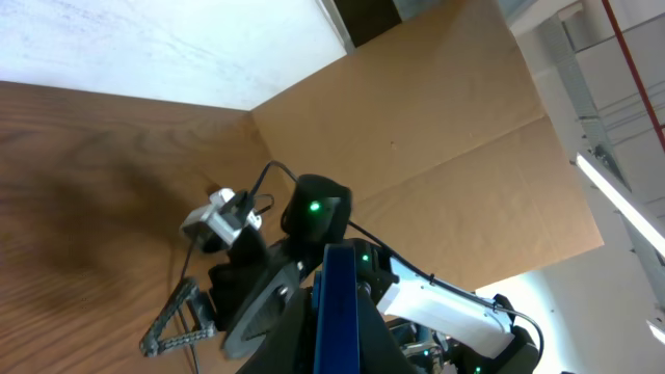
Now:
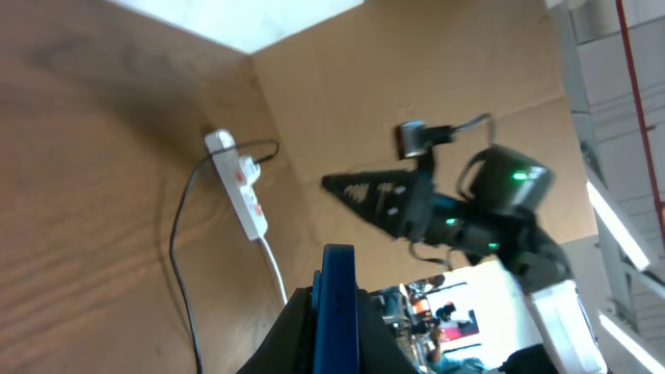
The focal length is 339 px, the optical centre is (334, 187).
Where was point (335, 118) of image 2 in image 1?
[332, 160]
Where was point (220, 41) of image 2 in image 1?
[220, 105]
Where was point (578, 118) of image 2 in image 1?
[588, 124]
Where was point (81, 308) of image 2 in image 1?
[105, 363]
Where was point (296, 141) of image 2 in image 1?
hidden
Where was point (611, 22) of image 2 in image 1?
[604, 28]
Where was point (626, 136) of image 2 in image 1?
[641, 136]
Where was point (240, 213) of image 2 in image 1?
hidden
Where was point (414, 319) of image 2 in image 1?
[444, 345]
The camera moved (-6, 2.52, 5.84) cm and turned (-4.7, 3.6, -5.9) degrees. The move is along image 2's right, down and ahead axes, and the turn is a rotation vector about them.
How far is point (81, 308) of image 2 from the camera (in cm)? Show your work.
In image 1: (105, 363)
Lens distortion: small
With the camera's turn undone = (105, 363) rotated by (4.7, -3.6, 5.9) degrees = (66, 311)
Disparity in x = 66 - 81 = -15 px
Pixels from centre = 66 - 334 = -268 px
Depth = (focal length · move right - pixels from centre · move ahead) / disparity = (339 · (-6) - (-268) · 5.84) / (-15) = (-2034 - (-1565.12)) / (-15) = -468.88 / (-15) = 31.3 cm
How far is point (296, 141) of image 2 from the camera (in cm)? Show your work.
In image 1: hidden, so can't triangulate
Depth by eye ≈ 102.0 cm
